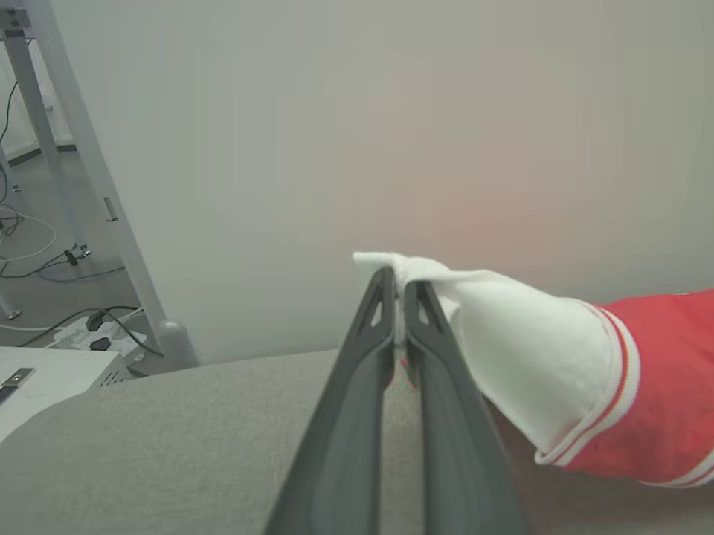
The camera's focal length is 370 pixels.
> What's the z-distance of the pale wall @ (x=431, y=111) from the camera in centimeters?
44.3
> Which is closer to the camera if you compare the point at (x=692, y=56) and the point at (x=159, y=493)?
point at (x=159, y=493)
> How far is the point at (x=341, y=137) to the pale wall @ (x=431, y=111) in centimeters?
11.9
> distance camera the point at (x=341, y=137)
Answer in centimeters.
45.8
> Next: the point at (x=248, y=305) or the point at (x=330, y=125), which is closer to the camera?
point at (x=330, y=125)
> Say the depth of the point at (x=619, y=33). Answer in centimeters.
39.6
